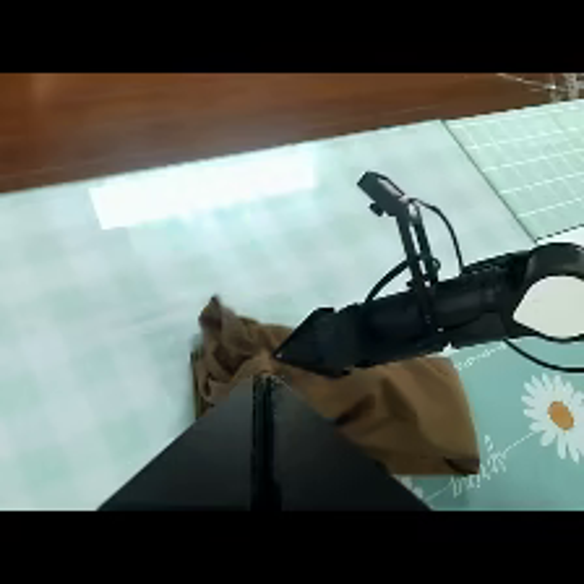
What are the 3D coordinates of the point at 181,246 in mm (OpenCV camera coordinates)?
(-108, -66, 743)

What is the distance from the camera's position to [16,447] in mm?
567

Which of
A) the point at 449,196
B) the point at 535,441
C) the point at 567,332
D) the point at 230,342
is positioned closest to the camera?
the point at 567,332

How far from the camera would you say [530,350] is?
33.68 inches

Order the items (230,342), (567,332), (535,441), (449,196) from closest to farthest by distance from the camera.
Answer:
1. (567,332)
2. (230,342)
3. (535,441)
4. (449,196)

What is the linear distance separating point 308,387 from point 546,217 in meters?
0.57

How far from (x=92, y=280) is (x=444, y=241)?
1.657 feet

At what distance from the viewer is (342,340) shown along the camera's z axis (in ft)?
1.84

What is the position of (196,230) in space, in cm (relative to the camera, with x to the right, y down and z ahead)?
(-9.1, -8.7, 76.3)

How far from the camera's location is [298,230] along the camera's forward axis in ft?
2.69

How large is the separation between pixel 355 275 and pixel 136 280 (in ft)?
0.94

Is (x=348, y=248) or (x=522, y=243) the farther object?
(x=522, y=243)

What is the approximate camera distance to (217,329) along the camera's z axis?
2.233ft

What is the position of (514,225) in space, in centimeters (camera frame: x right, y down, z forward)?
(38.2, -12.1, 98.6)

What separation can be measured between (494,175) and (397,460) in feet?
1.83

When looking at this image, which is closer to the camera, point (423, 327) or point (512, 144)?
point (423, 327)

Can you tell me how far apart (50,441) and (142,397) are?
9.6cm

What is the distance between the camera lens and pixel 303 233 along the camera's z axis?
2.692 feet

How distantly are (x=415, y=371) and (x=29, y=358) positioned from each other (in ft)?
1.38

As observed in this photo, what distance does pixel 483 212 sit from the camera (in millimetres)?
974

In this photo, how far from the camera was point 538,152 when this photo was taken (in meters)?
1.11

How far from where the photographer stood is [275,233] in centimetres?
80.3

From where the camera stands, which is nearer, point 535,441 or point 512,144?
point 535,441
